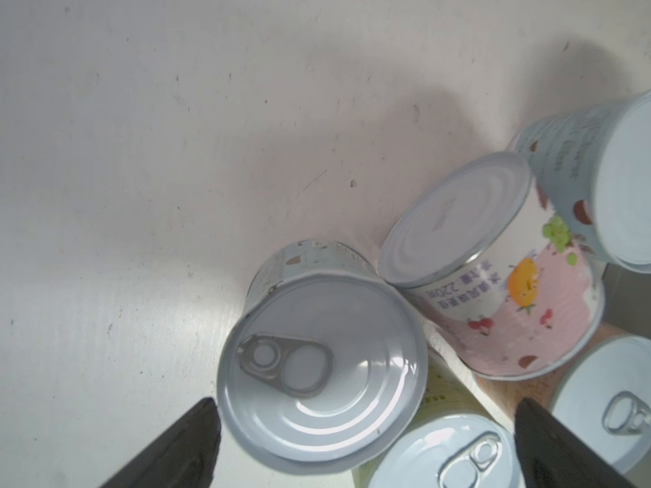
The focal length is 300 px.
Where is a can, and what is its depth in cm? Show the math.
Location: (322, 369)
Edge pixels: (235, 325), (417, 404)
Size in pixels = √((417 - 235)² + (404 - 325)²) = 198 px
True size ≈ 7.4 cm
Distance = focal length × true size / size in pixels = 300 × 7.4 / 198 = 11.2 cm
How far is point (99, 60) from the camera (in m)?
0.13
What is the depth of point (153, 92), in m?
0.13
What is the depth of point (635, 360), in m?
0.15
